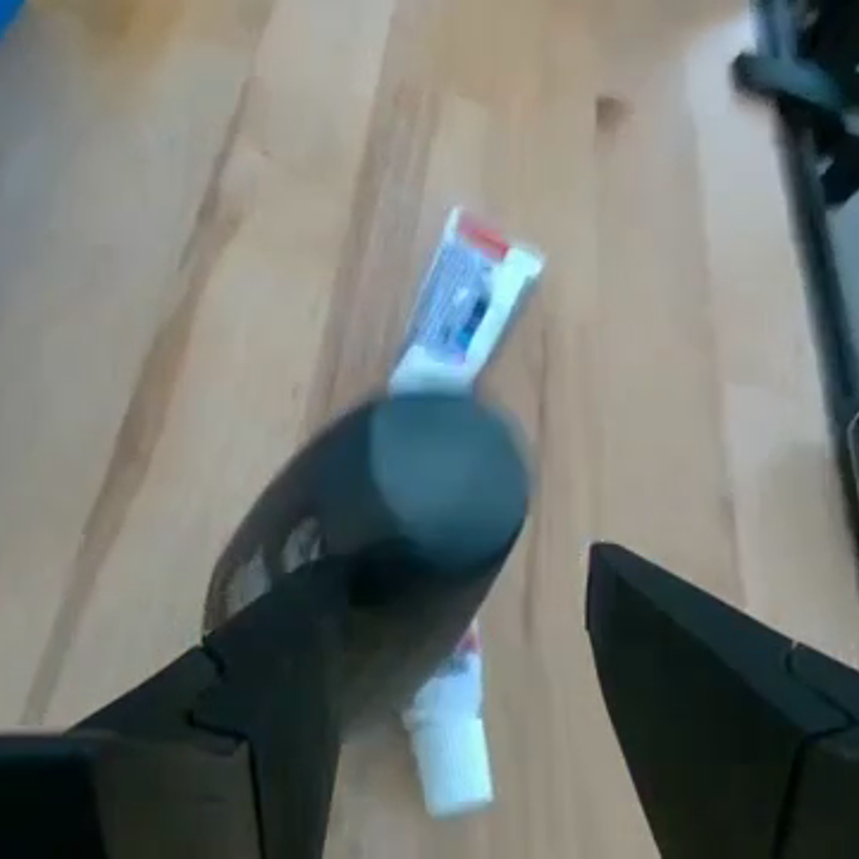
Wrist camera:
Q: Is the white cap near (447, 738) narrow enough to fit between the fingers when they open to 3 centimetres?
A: Yes
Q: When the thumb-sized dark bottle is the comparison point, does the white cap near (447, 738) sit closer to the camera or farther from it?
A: Farther
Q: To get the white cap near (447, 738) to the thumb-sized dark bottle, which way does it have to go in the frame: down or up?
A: Up
